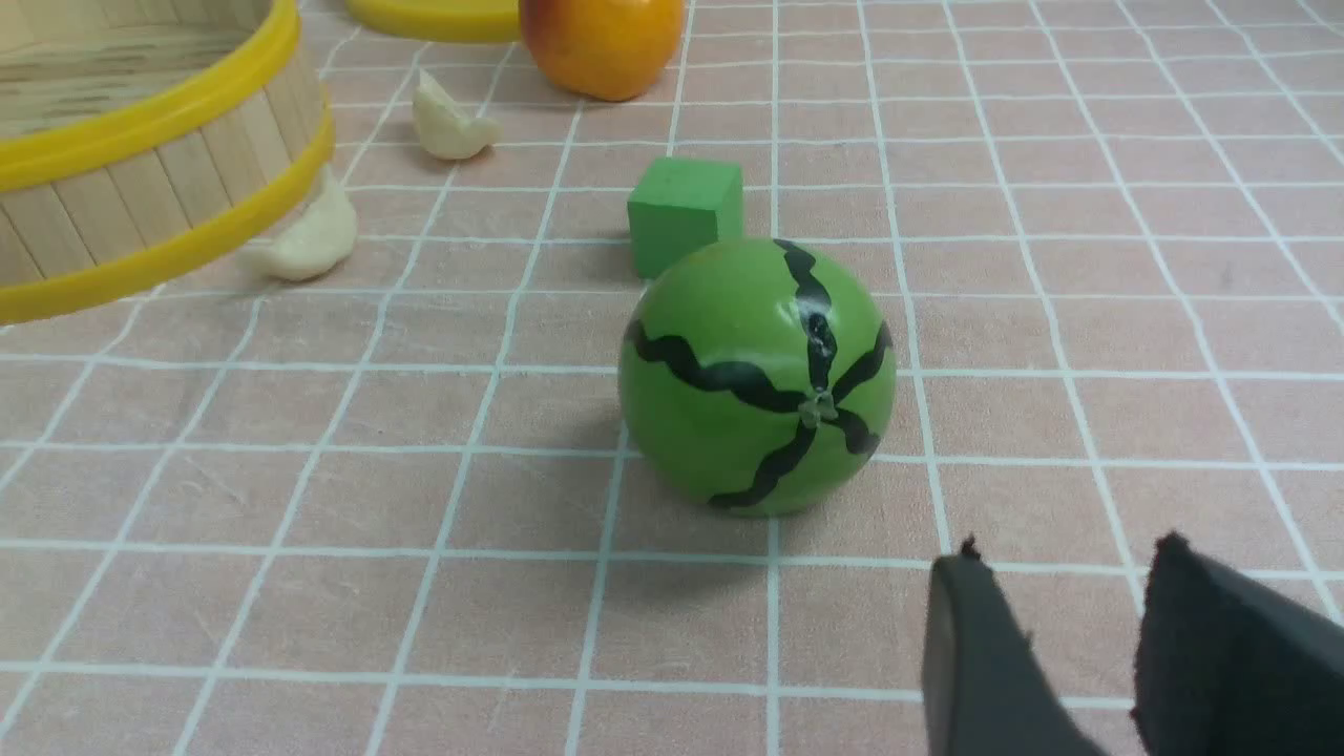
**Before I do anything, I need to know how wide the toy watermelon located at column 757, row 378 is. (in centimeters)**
7.4 centimeters

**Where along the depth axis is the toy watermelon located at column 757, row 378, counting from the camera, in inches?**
9.2 inches

